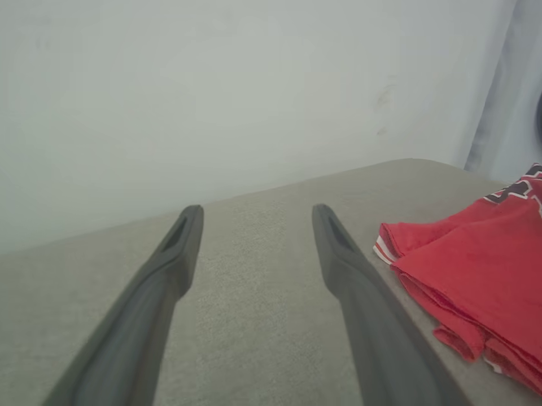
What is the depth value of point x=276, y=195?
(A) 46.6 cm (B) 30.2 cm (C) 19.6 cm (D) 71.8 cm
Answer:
(A) 46.6 cm
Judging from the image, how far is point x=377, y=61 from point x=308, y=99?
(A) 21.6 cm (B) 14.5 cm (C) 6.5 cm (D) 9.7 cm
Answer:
(A) 21.6 cm
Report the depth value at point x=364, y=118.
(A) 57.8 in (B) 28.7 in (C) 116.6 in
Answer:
(B) 28.7 in
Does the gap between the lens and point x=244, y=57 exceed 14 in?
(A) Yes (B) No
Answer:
(A) Yes
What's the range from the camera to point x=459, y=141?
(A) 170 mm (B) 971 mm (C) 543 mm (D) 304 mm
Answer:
(B) 971 mm
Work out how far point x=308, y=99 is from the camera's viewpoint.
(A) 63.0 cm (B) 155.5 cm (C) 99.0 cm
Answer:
(A) 63.0 cm
